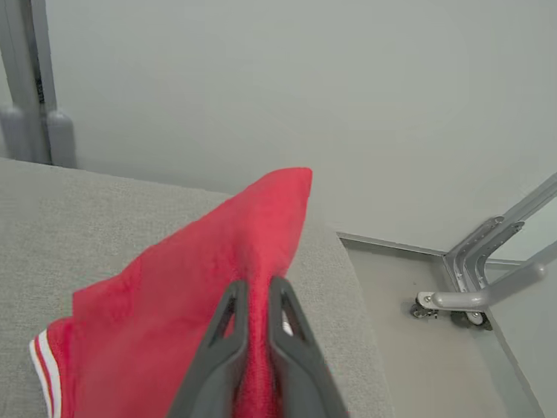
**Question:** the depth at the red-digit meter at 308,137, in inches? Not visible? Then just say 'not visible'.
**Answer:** not visible

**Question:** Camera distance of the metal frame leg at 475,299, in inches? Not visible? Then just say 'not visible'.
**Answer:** 34.0

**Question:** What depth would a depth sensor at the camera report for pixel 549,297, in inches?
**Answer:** 29.2

